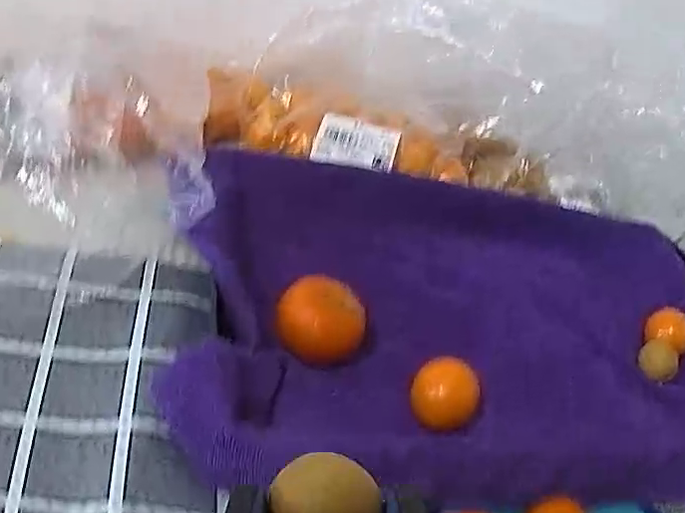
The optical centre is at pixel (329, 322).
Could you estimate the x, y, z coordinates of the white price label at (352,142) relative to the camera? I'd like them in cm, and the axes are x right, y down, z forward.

(2.0, -14.3, 41.0)

